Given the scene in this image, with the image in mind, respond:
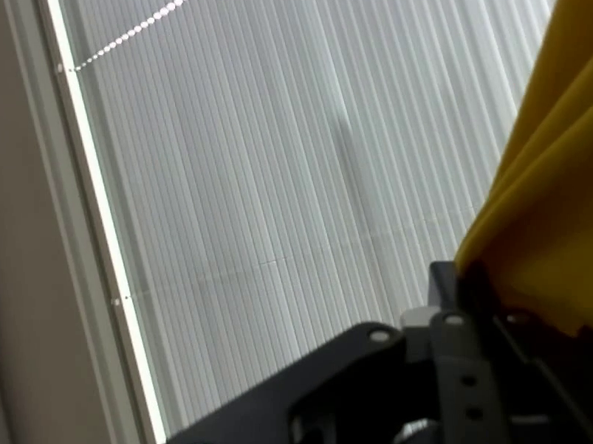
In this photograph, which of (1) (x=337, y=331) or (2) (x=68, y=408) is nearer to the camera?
(1) (x=337, y=331)

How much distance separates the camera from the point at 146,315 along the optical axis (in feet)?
4.05

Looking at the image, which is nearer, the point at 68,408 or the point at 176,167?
the point at 176,167

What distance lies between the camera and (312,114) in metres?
0.95

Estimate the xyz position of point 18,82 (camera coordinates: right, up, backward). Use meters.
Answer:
(-0.681, 0.348, -1.441)

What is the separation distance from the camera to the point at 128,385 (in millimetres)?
1277

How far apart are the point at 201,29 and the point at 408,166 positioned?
525mm

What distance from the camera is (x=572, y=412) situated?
0.08 m

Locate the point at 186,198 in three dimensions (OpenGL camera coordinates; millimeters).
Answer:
(-222, 49, -1145)

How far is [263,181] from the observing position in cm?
102.4

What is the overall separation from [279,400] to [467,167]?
751 mm

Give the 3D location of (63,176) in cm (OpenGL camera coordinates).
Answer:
(-53.8, 10.6, -134.2)

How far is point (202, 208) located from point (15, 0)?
753 mm

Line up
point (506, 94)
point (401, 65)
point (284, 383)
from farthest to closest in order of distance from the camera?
1. point (401, 65)
2. point (506, 94)
3. point (284, 383)

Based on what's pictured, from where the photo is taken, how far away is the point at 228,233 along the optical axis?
108.2 cm

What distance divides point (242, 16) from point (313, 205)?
0.39 m

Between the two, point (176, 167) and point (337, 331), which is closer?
point (337, 331)

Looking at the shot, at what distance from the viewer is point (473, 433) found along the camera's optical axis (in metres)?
0.08

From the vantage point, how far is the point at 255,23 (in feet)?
3.34

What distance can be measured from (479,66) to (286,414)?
780mm

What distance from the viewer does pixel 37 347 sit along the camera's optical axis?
4.796 ft

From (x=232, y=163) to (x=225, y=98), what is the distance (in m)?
0.13

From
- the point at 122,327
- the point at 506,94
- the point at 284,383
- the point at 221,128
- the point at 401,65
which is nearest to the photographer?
the point at 284,383
